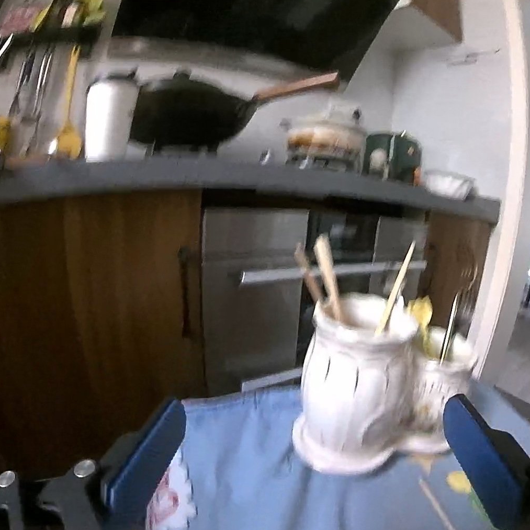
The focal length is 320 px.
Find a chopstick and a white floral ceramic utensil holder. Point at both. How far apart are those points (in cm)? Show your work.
Chopstick: pixel (401, 277), depth: about 27.6 cm
White floral ceramic utensil holder: pixel (357, 373), depth: about 22.9 cm
Difference across the image: about 8.9 cm
Depth difference = 27.6 - 22.9 = 4.7 cm
Straight-line distance = sqrt(difference across the image^2 + depth difference^2) = sqrt(8.9^2 + 4.7^2) = 10.1 cm
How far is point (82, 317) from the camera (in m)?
0.398
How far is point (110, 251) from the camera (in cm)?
39.7
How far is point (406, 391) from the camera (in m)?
0.249
